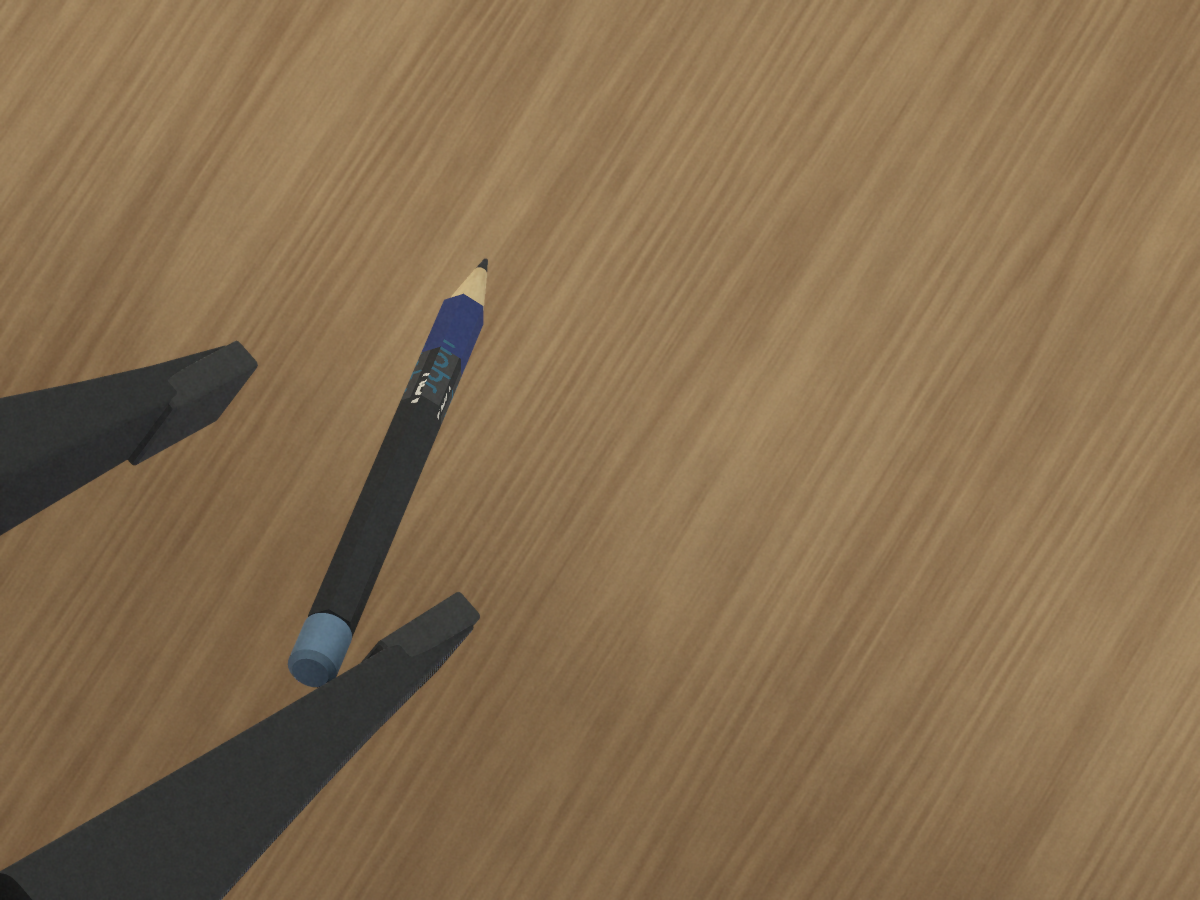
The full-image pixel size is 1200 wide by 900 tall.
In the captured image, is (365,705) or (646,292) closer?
(365,705)

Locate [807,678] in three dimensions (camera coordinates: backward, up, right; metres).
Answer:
(-1.890, -0.088, 0.080)

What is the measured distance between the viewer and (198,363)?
0.759 meters

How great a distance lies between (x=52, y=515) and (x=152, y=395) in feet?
3.836

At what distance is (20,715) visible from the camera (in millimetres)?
1886

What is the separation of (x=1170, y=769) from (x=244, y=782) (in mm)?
1209

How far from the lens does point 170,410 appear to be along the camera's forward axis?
0.752 metres

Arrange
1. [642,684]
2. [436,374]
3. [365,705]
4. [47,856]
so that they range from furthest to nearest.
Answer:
1. [642,684]
2. [436,374]
3. [365,705]
4. [47,856]

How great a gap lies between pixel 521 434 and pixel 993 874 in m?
0.252

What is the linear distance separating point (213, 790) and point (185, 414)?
3.17 inches

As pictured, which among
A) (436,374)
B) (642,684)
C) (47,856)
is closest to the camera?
(47,856)

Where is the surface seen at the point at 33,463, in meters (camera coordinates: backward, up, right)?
(-0.723, -0.002, -0.084)

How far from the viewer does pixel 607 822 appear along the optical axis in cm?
187.4

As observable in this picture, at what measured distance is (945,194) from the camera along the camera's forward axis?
6.386 ft

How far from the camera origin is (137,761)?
188.1cm

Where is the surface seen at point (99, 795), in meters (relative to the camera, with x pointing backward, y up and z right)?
(-1.877, -0.132, -0.192)

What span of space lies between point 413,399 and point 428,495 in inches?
44.27

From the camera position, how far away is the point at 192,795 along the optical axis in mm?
695

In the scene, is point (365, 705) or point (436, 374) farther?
point (436, 374)

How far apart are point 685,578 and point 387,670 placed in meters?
1.164

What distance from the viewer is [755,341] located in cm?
192.9

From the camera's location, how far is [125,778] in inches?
73.97
